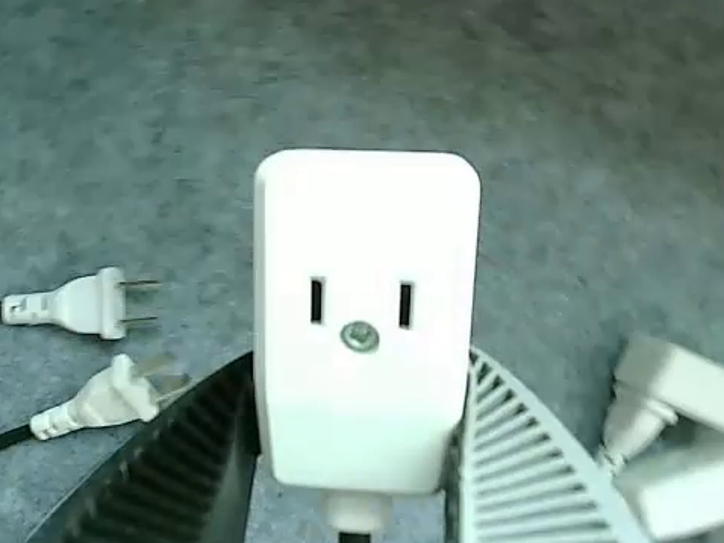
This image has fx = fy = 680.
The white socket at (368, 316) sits 10 cm from the camera.
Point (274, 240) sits 10 cm from the camera.
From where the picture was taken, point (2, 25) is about 24 cm away.
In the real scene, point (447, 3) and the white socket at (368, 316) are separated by 20 cm, point to point.
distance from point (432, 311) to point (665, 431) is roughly 20 cm
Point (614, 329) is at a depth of 27 cm.
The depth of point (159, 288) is 24 cm.
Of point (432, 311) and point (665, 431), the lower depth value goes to point (432, 311).
